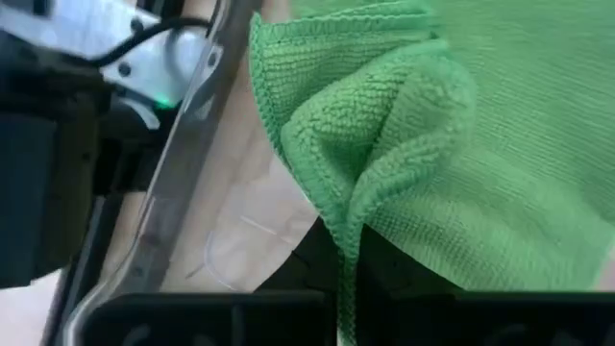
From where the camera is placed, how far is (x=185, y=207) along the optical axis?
0.801ft

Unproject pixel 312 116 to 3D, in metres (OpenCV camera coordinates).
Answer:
(0.001, -0.021, 0.109)

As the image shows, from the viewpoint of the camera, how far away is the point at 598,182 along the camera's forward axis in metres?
0.157

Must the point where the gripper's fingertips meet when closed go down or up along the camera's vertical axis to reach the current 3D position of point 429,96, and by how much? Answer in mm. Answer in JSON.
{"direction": "up", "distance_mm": 50}

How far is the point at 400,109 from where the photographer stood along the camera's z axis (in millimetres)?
119

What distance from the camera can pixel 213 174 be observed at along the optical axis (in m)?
0.238

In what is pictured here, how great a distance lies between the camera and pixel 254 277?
24.6cm

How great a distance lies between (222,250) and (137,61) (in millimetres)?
153

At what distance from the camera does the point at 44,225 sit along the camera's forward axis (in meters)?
0.102

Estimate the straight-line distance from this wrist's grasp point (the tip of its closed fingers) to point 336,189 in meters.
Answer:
0.016

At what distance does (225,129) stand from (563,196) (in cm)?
21.2

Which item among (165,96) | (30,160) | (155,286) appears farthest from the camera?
(155,286)

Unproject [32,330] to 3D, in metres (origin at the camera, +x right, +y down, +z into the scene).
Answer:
(-0.249, 0.138, 0.276)

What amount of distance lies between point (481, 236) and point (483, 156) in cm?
4.2

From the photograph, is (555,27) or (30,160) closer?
(30,160)

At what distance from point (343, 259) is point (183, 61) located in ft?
0.621

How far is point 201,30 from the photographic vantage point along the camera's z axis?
0.208 metres

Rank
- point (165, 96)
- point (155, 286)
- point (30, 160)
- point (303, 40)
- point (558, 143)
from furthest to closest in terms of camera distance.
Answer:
point (155, 286), point (165, 96), point (558, 143), point (303, 40), point (30, 160)

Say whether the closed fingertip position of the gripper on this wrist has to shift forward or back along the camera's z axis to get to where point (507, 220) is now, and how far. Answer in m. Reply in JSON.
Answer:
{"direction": "forward", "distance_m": 0.045}

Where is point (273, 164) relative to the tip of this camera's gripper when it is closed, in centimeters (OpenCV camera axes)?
(-3.7, -2.7, 11.8)

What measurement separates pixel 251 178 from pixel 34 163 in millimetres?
145

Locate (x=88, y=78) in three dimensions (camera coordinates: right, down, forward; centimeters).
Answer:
(-8.0, -3.5, 11.1)

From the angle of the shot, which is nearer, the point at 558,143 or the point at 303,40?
the point at 303,40

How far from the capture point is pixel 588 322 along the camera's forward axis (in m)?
0.036

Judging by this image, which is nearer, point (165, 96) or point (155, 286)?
point (165, 96)

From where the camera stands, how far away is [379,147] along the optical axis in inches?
4.74

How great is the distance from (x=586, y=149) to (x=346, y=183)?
0.139 meters
